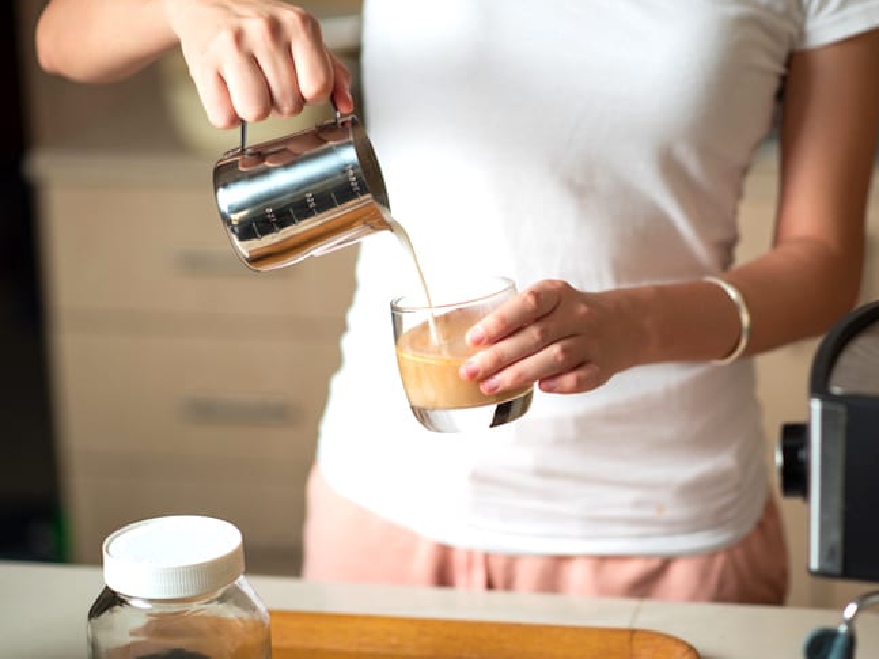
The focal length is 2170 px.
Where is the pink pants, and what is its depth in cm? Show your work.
Pixel: (588, 576)
Edge pixels: (307, 544), (784, 580)
Span in the image = √((784 − 307)² + (580 − 544)²) = 478 px
Actual span ≈ 32.0 cm
Distance = focal length × actual span ÷ span in the image = 2170 × 32.0 ÷ 478 = 145.3 cm
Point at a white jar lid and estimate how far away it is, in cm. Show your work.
Pixel: (173, 557)
Edge pixels: (102, 564), (242, 550)
Span in the image = √((242 − 102)² + (564 − 550)²) = 141 px
Actual span ≈ 7.4 cm
Distance = focal length × actual span ÷ span in the image = 2170 × 7.4 ÷ 141 = 113.9 cm
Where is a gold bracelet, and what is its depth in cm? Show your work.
Pixel: (741, 317)
Edge pixels: (727, 281), (739, 356)
Span in the image = √((739 − 727)² + (356 − 281)²) = 76 px
Actual span ≈ 4.8 cm
Distance = focal length × actual span ÷ span in the image = 2170 × 4.8 ÷ 76 = 137.1 cm
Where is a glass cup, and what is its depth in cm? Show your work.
Pixel: (447, 353)
Edge pixels: (439, 286), (462, 431)
Span in the image = √((462 − 439)² + (431 − 286)²) = 147 px
Actual span ≈ 8.4 cm
Distance = focal length × actual span ÷ span in the image = 2170 × 8.4 ÷ 147 = 124.0 cm
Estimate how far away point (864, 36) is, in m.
1.417
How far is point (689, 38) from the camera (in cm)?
140.0
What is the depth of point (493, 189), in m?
1.421
